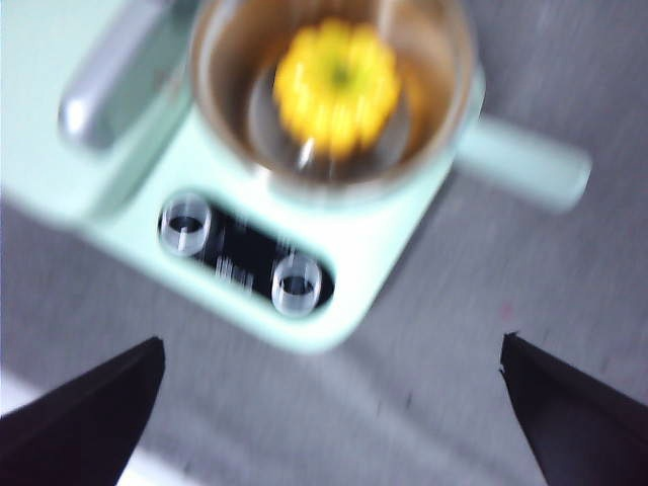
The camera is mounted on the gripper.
Is it the case that the steamer at (x=462, y=123) lies farther from the camera than pixel (x=389, y=418)?
no
closest to cam between the yellow pumpkin at (x=336, y=87) and pixel (x=619, y=212)?
yellow pumpkin at (x=336, y=87)
Find the distance between pixel (x=518, y=120) and pixel (x=230, y=248). [centimetres]
26.5
How far apart are the steamer at (x=462, y=123) and the yellow pumpkin at (x=336, y=87) in real space, point to point? [centimetres]
8.2
Is pixel (x=230, y=248) farther from the camera than pixel (x=553, y=440), or is it the other way around?
pixel (x=230, y=248)
Depth reading at pixel (x=86, y=458)? [centimetres]
9.1
Is distance camera to pixel (x=596, y=330) smaller than 50 cm?
yes
